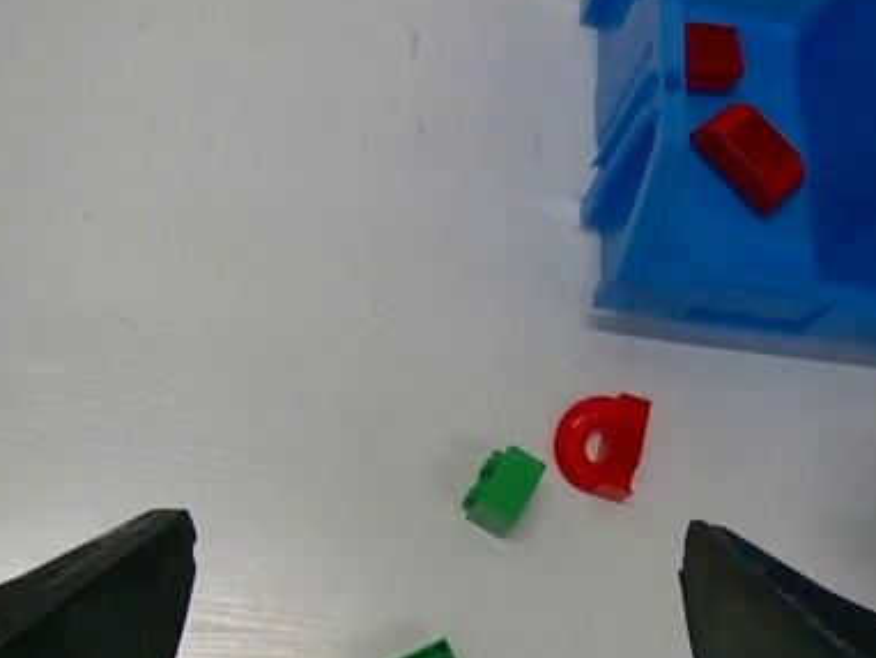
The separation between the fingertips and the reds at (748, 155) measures 16.2 inches.
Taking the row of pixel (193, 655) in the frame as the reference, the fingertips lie above it.
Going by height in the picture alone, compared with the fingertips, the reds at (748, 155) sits higher.
